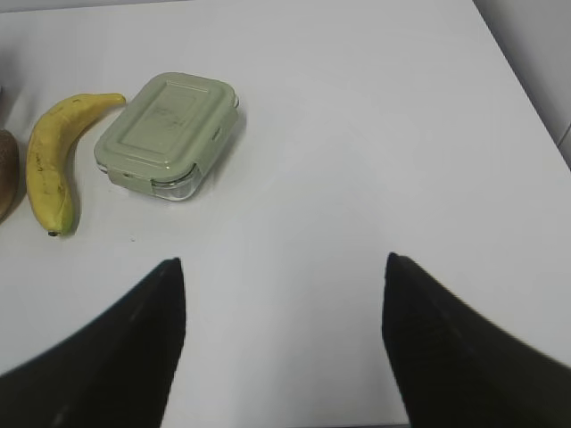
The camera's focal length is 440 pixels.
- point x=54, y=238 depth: 425 mm
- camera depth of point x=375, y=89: 535 mm
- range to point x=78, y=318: 373 mm
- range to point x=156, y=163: 395 mm
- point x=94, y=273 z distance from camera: 399 mm
